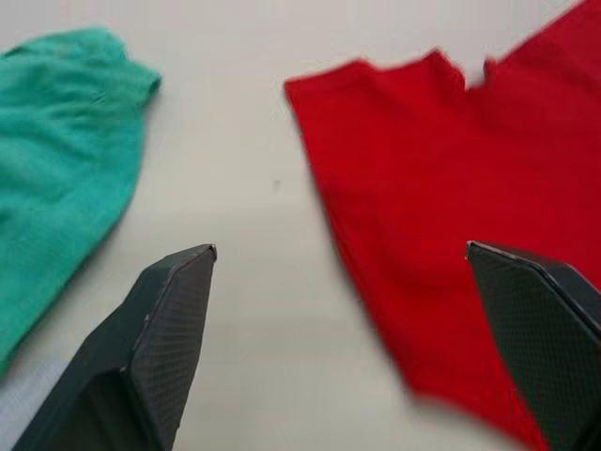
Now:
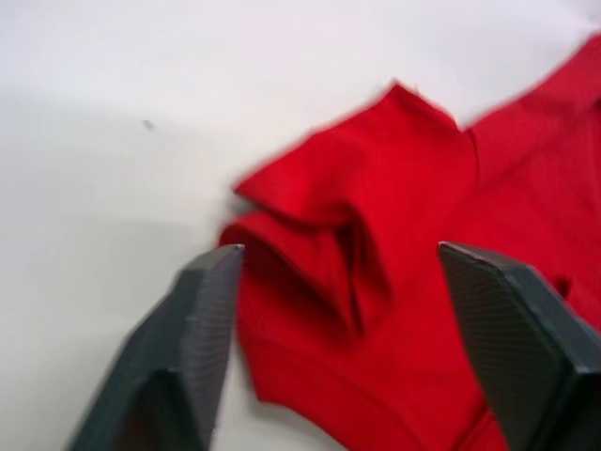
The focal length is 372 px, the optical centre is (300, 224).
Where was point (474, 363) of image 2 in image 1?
on the gripper
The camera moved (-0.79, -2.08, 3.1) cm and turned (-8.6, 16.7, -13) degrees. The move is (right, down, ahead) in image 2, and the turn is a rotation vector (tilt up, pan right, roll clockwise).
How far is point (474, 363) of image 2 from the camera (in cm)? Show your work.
Match in image 1: it moves with the camera, so can't triangulate
Depth by eye ≈ 8.1 cm
